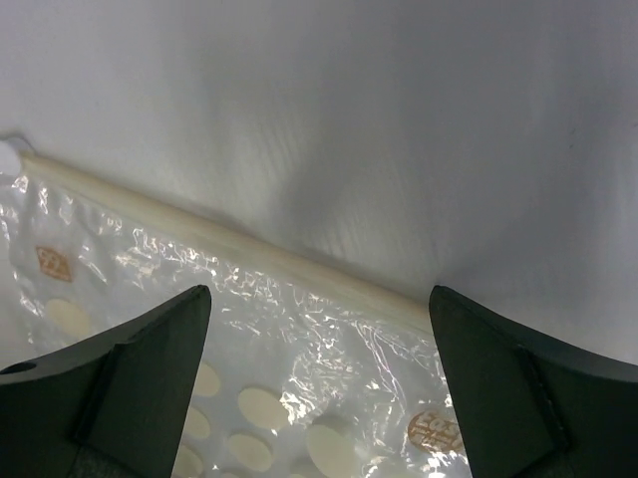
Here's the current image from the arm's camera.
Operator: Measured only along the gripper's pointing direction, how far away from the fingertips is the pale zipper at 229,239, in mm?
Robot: 26 mm
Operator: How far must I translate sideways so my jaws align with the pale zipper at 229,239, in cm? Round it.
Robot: Left: 4 cm
